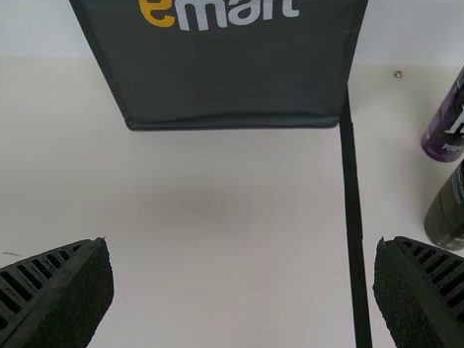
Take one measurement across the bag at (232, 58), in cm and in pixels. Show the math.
Real span ≈ 28.1 cm
Opposite edges: (97, 58), (351, 58)
Apparent span = 351 - 97 = 254 px
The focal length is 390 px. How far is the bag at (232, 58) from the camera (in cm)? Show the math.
Distance from the camera = focal length · real span / apparent span = 390 · 28.1 / 254 = 43.1 cm
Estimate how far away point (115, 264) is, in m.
0.45
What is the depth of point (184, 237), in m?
0.47
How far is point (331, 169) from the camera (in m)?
0.51
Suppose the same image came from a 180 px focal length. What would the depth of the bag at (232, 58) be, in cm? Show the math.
Distance from the camera = focal length · real span / apparent span = 180 · 28.1 / 254 = 19.9 cm
